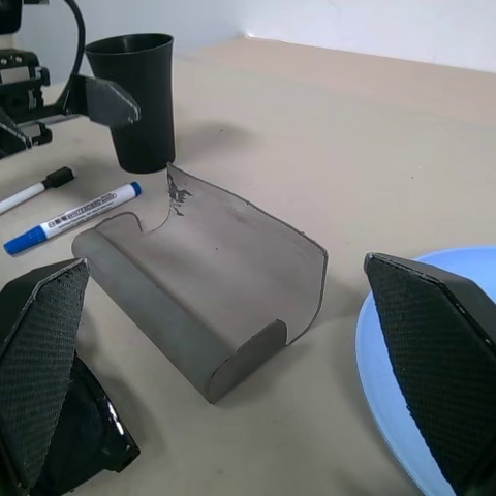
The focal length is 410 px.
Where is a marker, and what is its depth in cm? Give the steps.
Pixel: (78, 216)
Opposite edges: (5, 250), (139, 186)
Span in the image = sqrt((139 - 5)^2 + (250 - 186)^2) = 148 px
True span: about 12.1 cm
Depth = focal length * true span / span in the image = 410 * 12.1 / 148 = 33.5 cm
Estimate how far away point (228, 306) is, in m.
0.240
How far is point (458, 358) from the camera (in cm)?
6.7
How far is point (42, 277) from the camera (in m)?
0.080
